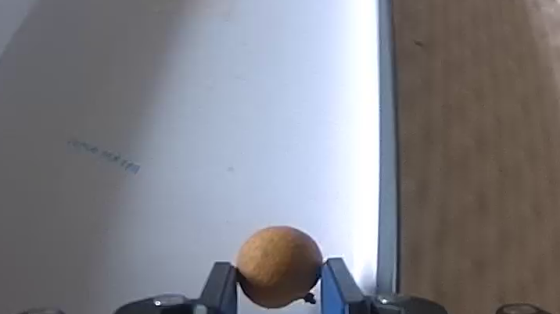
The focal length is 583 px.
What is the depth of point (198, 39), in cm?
25.8
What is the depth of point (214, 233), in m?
0.195
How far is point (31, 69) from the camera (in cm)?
23.7
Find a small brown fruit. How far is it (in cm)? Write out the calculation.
Position in the image: (280, 265)
Edges: (263, 227), (294, 301)
Apparent span = √((294 - 263)² + (301 - 227)²) = 80 px
Actual span ≈ 2.0 cm
Depth = focal length · actual span / apparent span = 583 · 2.0 / 80 = 14.6 cm
